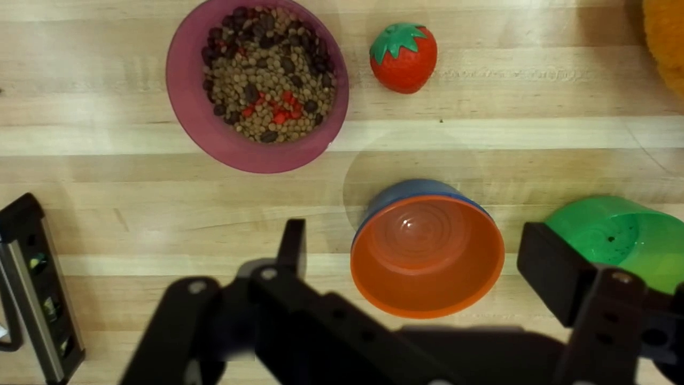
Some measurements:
Any idea how wide the red toy strawberry is (m)? No need to be exact.
Edge to edge, the red toy strawberry spans 0.04 m.
What distance separates the orange bowl at x=427, y=291 from the camera (m)? No need to be exact.
The orange bowl at x=427, y=291 has a depth from the camera of 0.35 m.
Tell me the distance between the camera and the blue bowl at x=409, y=187. Report lengths in m. No need to be exact.
The distance from the camera to the blue bowl at x=409, y=187 comes out to 0.31 m.
What's the distance to the red toy strawberry from the camera position (m)? No need to be exact.
From the lens, the red toy strawberry is about 0.25 m away.
